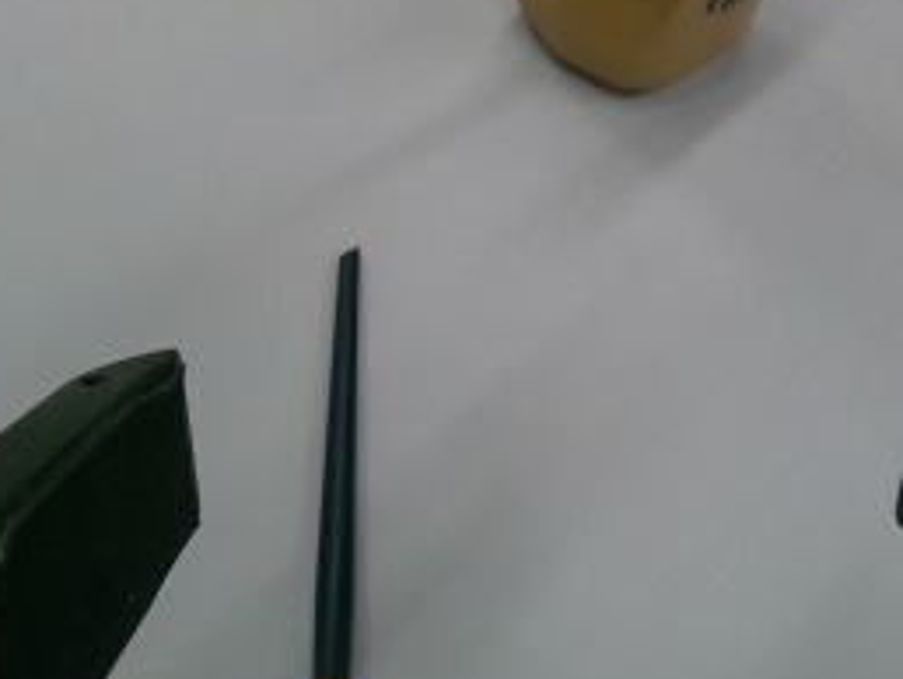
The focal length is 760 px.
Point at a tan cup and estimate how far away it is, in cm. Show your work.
Pixel: (635, 8)
Edge pixels: (526, 19), (750, 19)
Apparent span = 750 - 526 = 224 px
Physical span ~ 6.9 cm
Distance from the camera = focal length * physical span / apparent span = 760 * 6.9 / 224 = 23.4 cm
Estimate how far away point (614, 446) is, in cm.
18.4
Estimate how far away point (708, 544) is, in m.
0.175
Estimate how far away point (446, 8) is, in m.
0.254
